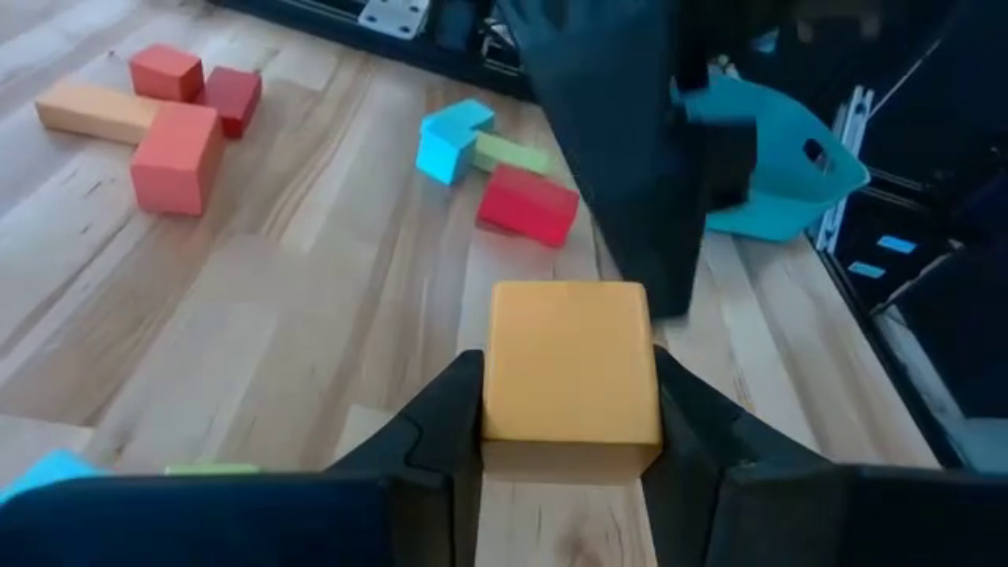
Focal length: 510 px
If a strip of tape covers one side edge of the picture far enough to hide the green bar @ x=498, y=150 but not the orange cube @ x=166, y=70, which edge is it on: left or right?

right

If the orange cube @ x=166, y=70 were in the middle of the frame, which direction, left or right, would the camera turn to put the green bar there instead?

right

